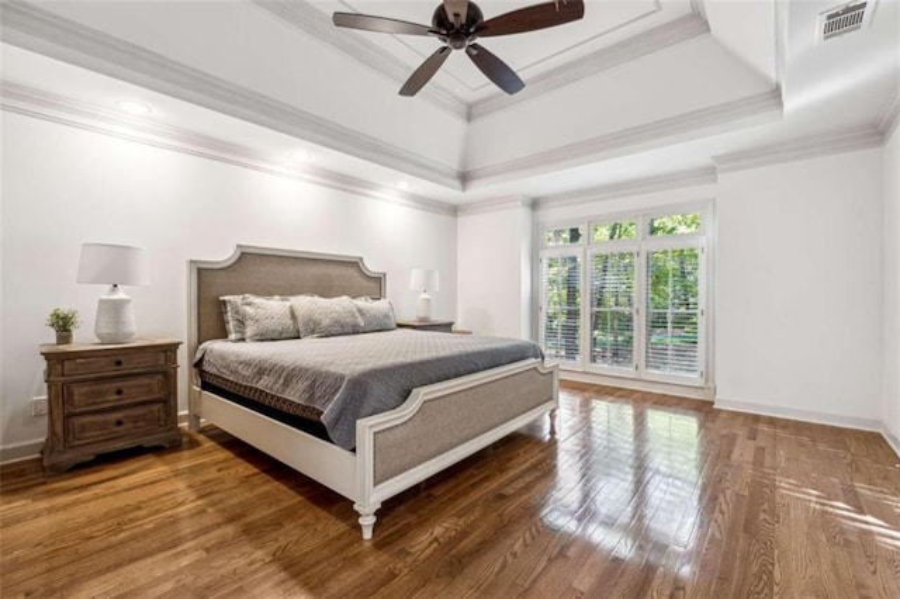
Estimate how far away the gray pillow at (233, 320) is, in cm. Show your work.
Endpoints: (231, 295), (233, 340)
Actual span: about 38.5 cm
Span in pixels = sqrt((233 - 231)^2 + (340 - 295)^2) = 45 px
Focal length: about 400 px
Depth = focal length * actual span / span in pixels = 400 * 38.5 / 45 = 342.2 cm
